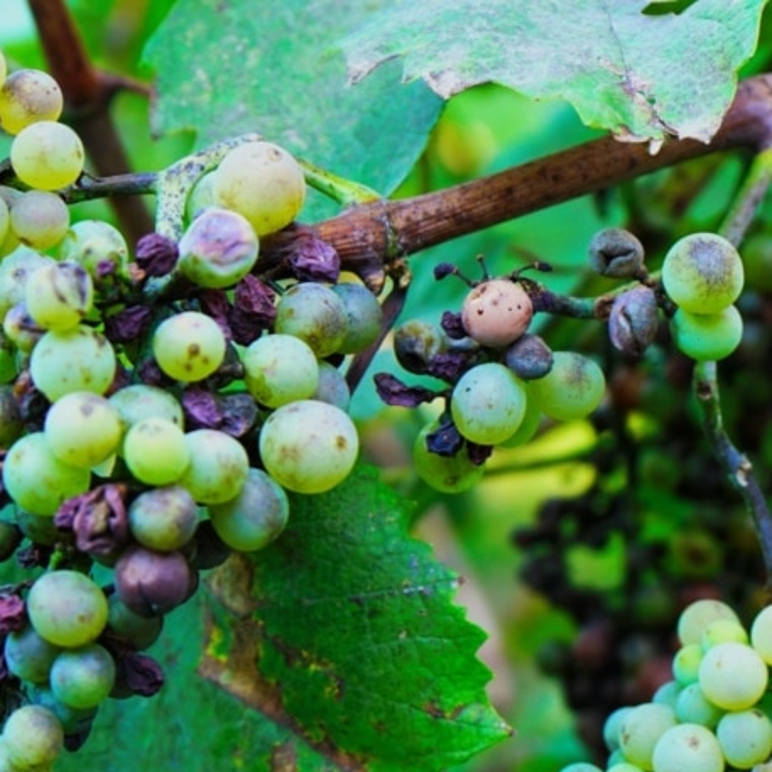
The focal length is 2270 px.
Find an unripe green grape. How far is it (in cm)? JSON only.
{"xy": [254, 186], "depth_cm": 34.4}
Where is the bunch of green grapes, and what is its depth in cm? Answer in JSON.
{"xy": [769, 727], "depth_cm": 37.7}
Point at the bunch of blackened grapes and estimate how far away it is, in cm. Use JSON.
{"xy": [132, 453], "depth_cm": 32.3}
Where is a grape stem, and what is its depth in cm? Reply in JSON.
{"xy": [742, 478], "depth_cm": 38.4}
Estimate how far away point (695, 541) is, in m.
0.492
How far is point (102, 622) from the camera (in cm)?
33.1
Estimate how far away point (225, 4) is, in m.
0.444
